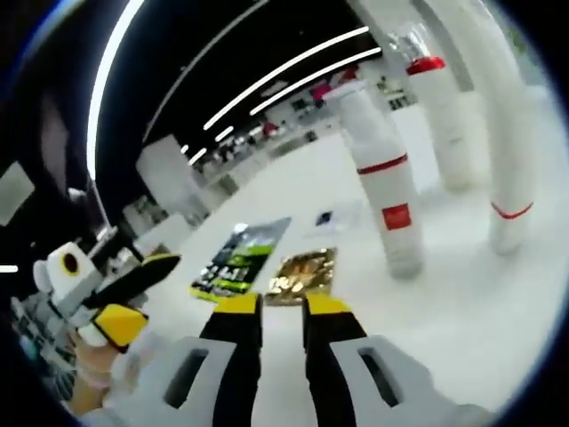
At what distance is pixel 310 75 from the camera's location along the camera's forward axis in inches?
158.57

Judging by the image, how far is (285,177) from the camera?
53.7 cm

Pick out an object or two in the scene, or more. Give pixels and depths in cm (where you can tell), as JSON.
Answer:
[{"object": "gold sachet", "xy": [302, 270], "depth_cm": 17.6}, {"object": "red-capped bottle", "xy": [442, 116]}, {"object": "small dark-faced card", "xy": [324, 217], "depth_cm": 24.1}, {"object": "red-banded bottle", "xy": [388, 178], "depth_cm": 7.9}, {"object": "tall slim tube", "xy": [499, 133]}]

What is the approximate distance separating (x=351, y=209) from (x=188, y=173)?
4477mm

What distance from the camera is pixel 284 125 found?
4.743 m

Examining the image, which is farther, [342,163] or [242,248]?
[342,163]

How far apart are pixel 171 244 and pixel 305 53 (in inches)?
184.20

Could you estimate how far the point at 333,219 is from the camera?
0.227m

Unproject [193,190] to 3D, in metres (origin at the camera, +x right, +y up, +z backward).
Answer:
(-2.050, 0.495, -3.958)

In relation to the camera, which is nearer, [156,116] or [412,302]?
[412,302]

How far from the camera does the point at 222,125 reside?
444.9 centimetres

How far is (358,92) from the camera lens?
0.220ft

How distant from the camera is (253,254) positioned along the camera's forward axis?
248 millimetres

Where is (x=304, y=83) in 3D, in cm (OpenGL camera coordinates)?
(57.0, 346.0, -418.2)

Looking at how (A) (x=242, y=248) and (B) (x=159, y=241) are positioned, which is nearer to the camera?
(A) (x=242, y=248)

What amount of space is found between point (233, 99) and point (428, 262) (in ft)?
17.389

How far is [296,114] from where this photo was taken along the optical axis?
454.2cm

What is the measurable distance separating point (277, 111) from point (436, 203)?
5.283m
